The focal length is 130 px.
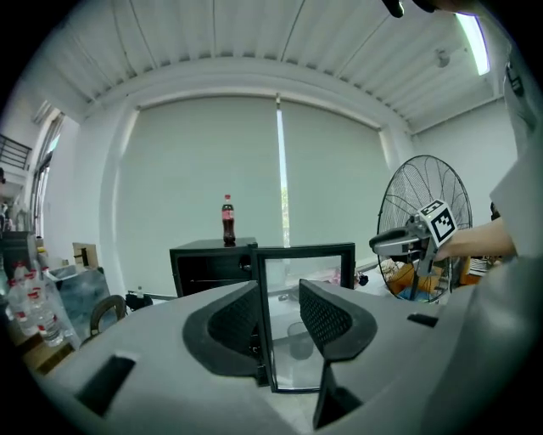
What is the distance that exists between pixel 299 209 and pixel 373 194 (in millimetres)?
1110

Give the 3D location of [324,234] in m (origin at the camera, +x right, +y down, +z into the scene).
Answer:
(0.506, 0.173, 1.256)

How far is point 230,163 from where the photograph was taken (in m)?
1.067

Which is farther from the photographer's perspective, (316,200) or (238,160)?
(316,200)

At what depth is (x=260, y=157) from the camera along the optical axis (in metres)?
1.126

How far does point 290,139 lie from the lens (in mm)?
1194

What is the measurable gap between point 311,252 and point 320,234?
0.862 meters

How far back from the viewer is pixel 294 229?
1.186 meters

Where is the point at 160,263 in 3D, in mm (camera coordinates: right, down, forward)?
(-1051, 422, 914)

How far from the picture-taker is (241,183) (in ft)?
3.572

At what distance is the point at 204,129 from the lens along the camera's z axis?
101.0cm

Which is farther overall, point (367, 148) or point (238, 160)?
point (367, 148)

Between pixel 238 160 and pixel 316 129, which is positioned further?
pixel 316 129

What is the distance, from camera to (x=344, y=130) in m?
1.360

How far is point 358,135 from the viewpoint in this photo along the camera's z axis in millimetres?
1418

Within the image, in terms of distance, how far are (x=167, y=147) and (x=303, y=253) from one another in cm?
147.8

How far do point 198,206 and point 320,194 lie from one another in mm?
1155

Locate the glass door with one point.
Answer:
(307,265)
